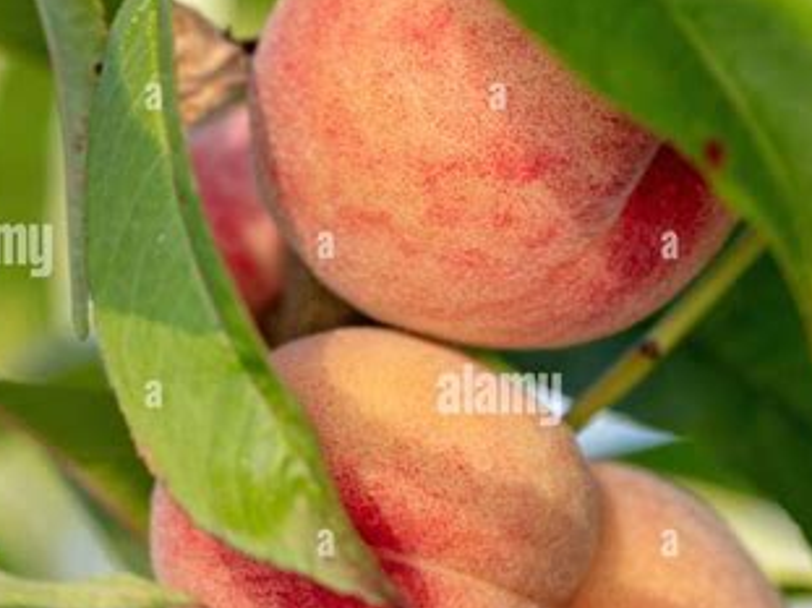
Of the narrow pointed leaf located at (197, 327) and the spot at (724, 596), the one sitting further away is the spot at (724, 596).
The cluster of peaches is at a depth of 480 millimetres.
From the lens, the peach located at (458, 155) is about 461 millimetres away.
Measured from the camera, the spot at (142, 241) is 410 millimetres away.
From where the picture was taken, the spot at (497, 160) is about 461 millimetres away.
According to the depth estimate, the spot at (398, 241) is 471 millimetres from the camera.
